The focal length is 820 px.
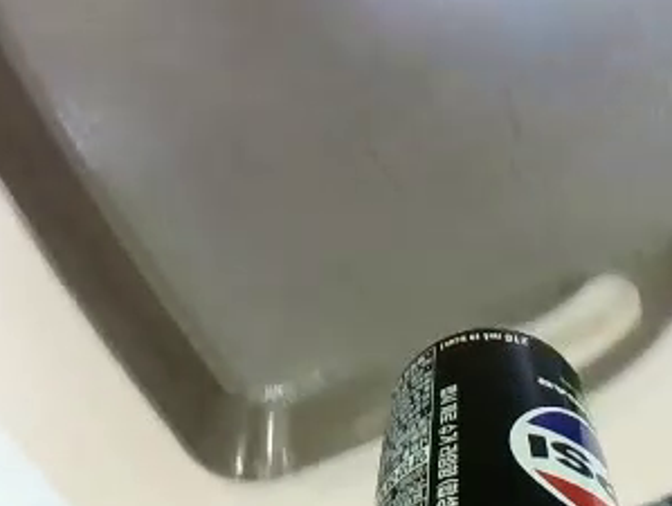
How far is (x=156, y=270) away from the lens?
12.33 inches

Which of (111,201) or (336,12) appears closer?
(336,12)

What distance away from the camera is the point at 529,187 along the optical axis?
0.29 meters

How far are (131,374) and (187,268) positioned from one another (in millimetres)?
46

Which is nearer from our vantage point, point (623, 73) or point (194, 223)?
point (623, 73)

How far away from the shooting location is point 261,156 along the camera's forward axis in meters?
0.29

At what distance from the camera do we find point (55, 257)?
0.29 m

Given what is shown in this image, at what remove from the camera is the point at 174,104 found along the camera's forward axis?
11.29 inches

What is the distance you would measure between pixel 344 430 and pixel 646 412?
0.423 feet

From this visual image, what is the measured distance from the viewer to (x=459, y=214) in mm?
295

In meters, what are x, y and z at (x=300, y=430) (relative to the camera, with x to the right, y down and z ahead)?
(-0.015, 0.071, 0.326)

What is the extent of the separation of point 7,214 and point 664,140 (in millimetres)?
253

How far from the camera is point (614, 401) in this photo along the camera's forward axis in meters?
0.33

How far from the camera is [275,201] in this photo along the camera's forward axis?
0.30 m

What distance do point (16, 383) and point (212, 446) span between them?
0.10 meters

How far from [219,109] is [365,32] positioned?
5.8 cm

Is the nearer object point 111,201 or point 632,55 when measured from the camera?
point 632,55

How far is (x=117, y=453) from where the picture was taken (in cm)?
35.4

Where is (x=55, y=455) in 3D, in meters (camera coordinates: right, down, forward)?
(-0.133, 0.090, 0.357)

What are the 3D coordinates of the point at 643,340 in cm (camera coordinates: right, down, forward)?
(11.2, 3.1, 28.1)

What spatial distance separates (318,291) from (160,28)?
11.4 cm
